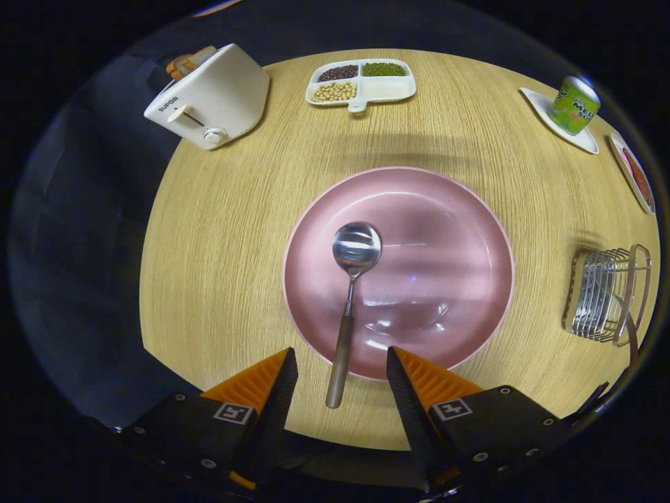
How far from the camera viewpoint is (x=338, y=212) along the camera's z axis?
0.715ft

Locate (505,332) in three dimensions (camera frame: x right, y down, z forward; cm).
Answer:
(16.8, 8.9, 16.4)

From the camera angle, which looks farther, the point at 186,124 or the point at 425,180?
the point at 186,124

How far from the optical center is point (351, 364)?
0.590 feet

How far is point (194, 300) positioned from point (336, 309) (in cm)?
22.4

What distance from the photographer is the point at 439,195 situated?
0.623 feet

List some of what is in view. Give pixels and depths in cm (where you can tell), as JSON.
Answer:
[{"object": "table", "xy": [222, 230], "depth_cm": 28.1}, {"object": "pink plate", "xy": [445, 209], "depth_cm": 19.1}, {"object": "white saucer", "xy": [584, 140]}]

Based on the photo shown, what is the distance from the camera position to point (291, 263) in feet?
0.70

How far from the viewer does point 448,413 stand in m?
0.06

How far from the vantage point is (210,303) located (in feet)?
0.90

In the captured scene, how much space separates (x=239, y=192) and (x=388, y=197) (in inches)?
7.75

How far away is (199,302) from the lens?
0.927 ft

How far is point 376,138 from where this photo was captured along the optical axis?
234mm

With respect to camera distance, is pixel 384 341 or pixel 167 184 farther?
pixel 167 184

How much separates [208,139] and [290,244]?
24.2 cm

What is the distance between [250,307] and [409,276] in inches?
7.28

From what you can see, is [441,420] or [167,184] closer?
[441,420]

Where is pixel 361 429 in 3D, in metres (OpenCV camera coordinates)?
(0.031, 0.246, 0.194)
